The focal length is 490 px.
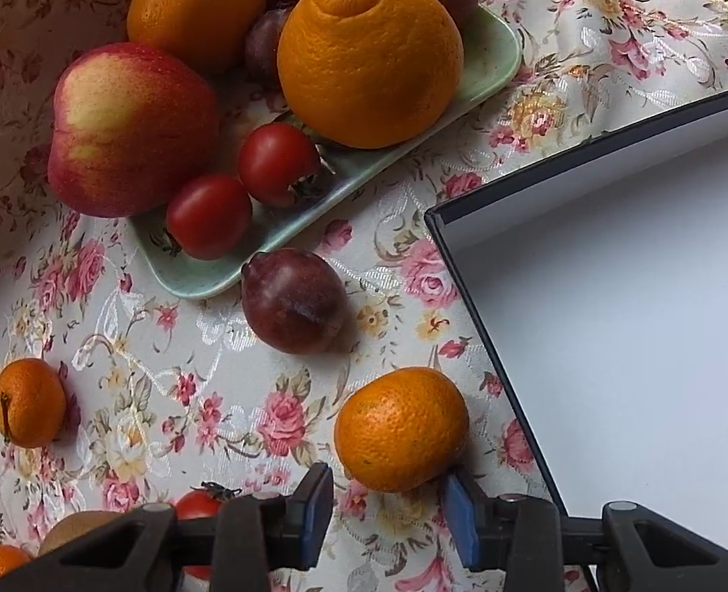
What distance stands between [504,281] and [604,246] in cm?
4.1

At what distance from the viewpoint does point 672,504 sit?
14.2 centimetres

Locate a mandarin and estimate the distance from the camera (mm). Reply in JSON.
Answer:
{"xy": [401, 428], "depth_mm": 123}

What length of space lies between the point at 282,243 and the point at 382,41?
0.084 metres

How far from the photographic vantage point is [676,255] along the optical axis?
161 mm

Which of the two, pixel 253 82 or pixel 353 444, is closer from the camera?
pixel 353 444

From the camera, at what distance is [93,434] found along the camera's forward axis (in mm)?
203

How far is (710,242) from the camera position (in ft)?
0.519

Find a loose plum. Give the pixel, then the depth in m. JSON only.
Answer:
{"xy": [293, 302], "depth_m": 0.163}

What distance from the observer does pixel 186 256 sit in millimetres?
208

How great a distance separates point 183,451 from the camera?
19.0 centimetres

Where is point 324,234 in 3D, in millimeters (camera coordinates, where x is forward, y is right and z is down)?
(199, -16, -25)

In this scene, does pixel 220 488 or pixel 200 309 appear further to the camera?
pixel 200 309

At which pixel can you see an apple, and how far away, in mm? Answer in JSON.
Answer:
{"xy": [131, 128], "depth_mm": 158}

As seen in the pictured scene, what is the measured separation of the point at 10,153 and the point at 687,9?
35.3cm

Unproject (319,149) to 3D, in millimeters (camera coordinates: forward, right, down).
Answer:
(203, -19, -62)

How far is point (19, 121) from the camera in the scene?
206mm

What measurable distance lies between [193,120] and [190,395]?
0.110 meters

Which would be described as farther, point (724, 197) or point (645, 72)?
point (645, 72)

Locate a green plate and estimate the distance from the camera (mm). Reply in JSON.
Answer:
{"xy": [202, 279], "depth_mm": 202}

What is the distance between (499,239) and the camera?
0.573 ft
